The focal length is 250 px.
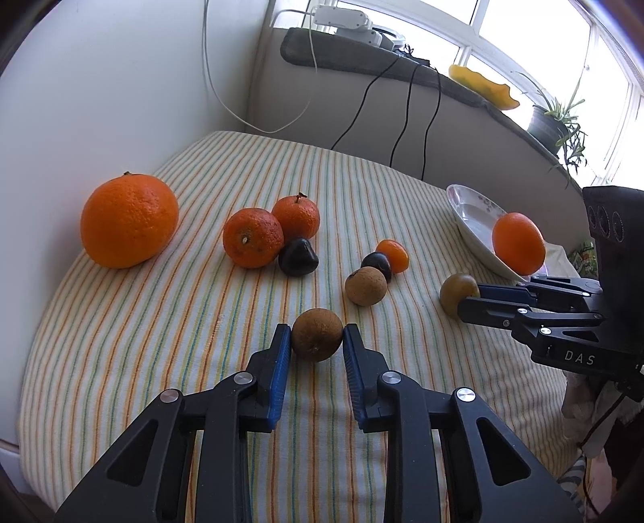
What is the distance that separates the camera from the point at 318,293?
0.515 ft

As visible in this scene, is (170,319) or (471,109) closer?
(170,319)

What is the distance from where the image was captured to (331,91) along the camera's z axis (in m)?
0.38

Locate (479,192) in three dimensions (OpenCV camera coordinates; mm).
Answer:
(406, -190, 501)

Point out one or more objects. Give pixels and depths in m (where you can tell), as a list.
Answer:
- striped cloth (161, 341): 0.108 m
- small orange (393, 255): 0.179 m
- brown fruit (317, 334): 0.110 m
- potted plant (556, 117)
- white cord (212, 87)

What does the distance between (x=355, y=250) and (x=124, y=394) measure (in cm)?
18.8

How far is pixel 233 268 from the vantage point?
154mm

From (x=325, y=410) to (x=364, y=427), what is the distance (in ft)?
0.15

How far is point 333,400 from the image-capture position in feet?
0.36

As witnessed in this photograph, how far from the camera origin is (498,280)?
0.734ft

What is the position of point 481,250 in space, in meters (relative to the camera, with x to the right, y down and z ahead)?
(0.163, -0.017, 0.206)

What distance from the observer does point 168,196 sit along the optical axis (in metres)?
0.14

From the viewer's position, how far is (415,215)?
0.850ft

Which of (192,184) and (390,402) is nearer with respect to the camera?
(390,402)

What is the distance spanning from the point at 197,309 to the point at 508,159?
0.67 metres

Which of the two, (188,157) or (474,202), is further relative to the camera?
(474,202)

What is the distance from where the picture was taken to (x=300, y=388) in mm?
113

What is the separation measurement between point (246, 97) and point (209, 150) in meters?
0.24
